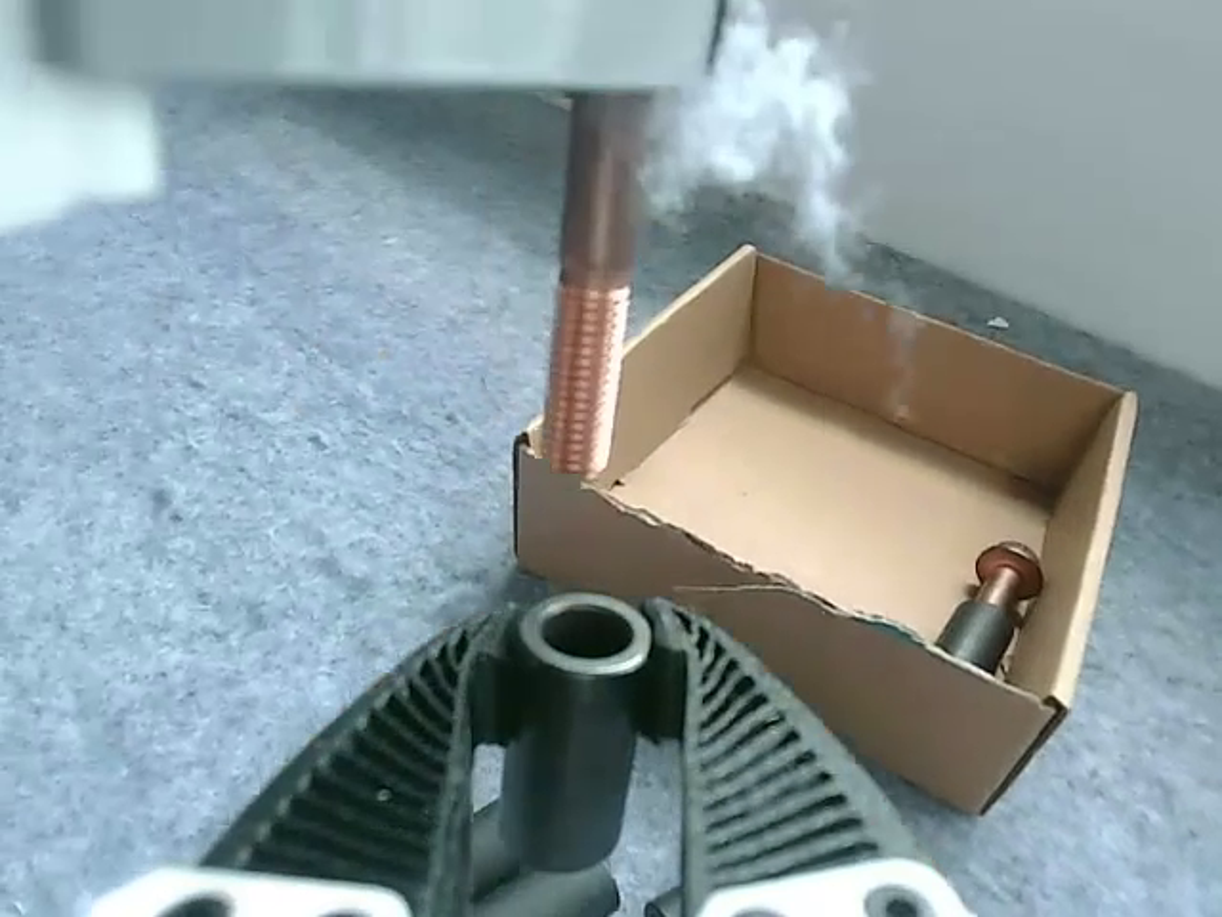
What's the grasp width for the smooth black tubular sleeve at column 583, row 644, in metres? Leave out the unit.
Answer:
0.016
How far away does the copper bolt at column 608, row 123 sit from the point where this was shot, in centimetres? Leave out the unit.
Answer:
9.6
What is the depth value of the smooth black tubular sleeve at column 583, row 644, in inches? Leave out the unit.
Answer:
4.6
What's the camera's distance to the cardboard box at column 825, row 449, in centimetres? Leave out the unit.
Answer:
33.3
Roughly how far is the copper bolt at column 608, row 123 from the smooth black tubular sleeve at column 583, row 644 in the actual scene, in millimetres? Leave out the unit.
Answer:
67
